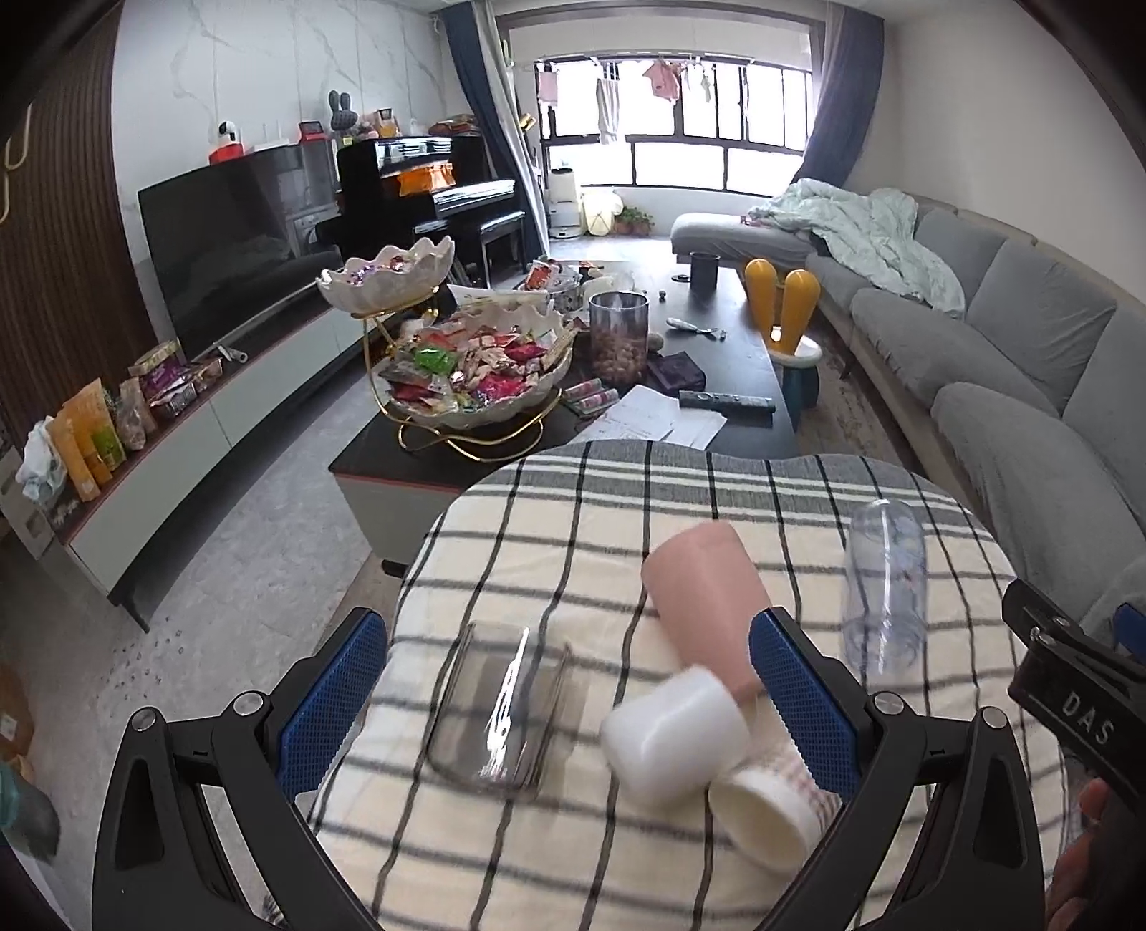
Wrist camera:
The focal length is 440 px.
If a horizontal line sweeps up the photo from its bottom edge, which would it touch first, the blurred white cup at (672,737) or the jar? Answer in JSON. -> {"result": "the blurred white cup"}
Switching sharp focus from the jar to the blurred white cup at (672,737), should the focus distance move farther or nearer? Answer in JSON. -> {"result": "nearer"}
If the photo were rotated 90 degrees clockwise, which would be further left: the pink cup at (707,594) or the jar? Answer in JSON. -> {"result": "the pink cup"}
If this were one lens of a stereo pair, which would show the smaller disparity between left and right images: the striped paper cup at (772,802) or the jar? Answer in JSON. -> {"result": "the jar"}
